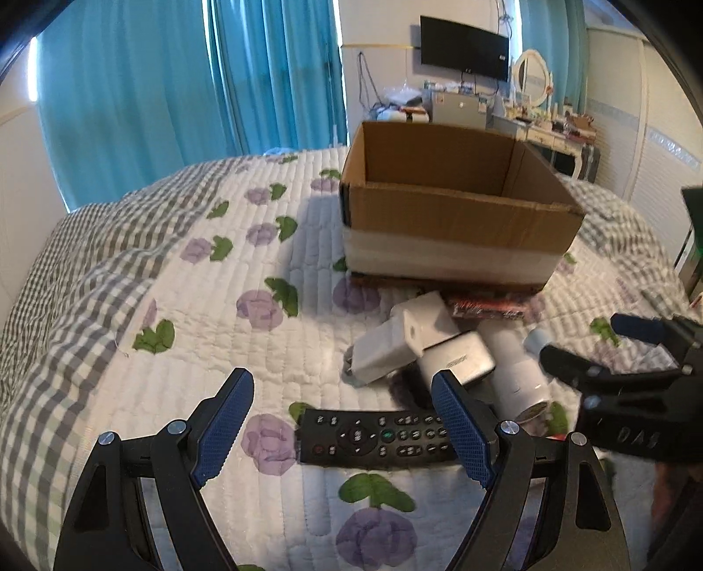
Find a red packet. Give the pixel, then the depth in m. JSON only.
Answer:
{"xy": [487, 307], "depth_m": 0.217}

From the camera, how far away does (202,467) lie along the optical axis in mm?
61

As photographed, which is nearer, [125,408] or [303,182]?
[125,408]

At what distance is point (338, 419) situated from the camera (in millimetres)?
177

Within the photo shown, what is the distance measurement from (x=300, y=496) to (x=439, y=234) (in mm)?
214

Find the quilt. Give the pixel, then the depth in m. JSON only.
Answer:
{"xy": [175, 307], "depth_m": 0.201}

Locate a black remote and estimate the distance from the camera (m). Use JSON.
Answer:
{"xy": [373, 437], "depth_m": 0.167}

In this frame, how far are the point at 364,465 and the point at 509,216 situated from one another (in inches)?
8.24

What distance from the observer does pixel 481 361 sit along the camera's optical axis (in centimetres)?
19.5

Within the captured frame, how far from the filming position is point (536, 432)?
0.535 ft

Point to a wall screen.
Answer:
(463, 46)

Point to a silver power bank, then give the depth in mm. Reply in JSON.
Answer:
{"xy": [461, 360], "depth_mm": 196}

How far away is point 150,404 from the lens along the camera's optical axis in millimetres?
135

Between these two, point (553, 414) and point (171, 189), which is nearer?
point (553, 414)

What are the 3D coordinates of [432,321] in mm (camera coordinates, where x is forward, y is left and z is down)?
(226, -79, 18)

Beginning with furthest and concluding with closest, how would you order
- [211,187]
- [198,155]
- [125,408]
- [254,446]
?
[198,155] > [211,187] > [254,446] > [125,408]

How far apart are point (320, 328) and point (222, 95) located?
2.176 m

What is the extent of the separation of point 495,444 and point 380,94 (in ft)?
7.149

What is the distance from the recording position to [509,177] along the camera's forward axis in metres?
0.301

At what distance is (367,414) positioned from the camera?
18.0 cm

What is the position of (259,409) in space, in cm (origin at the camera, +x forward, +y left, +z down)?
(18.6, 6.1, 8.2)

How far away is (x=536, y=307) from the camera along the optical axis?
232 millimetres

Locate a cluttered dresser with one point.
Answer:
(549, 127)
